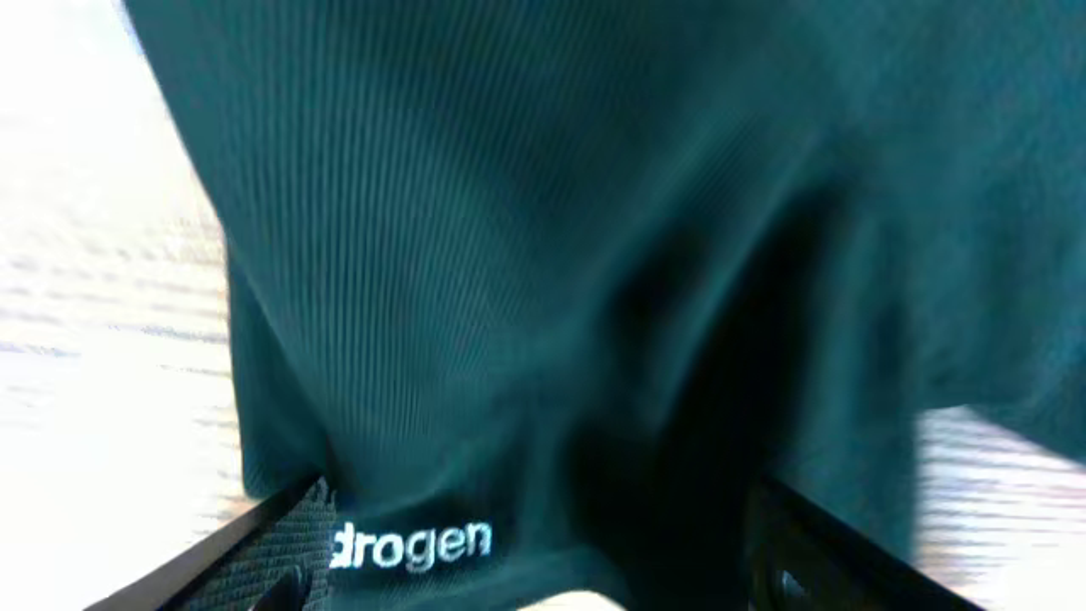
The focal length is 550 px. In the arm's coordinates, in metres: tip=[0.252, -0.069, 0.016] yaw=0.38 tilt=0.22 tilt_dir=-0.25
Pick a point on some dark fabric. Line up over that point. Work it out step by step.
Dark fabric: at (650, 238)
Going straight down, the gripper lands at: (520, 408)
Offset right in the picture ≈ 0.026 m
Offset up in the picture ≈ 0.034 m
Picture right, in the arm's axes = (cos(yaw), sin(yaw)) = (cos(0.38), sin(0.38)) = (0.929, 0.371)
Picture up, in the arm's axes = (-sin(yaw), cos(yaw)) = (-0.371, 0.929)
Move = offset right × picture right + offset up × picture up = 0.026 × (0.929, 0.371) + 0.034 × (-0.371, 0.929) = (0.012, 0.041) m
Target = tip + move = (0.252, -0.069) + (0.012, 0.041) = (0.264, -0.028) m
Length of the move = √(0.012² + 0.041²) = 0.043 m
Lined up to begin with (within 0.02 m)? 0.043 ≥ 0.02, so no
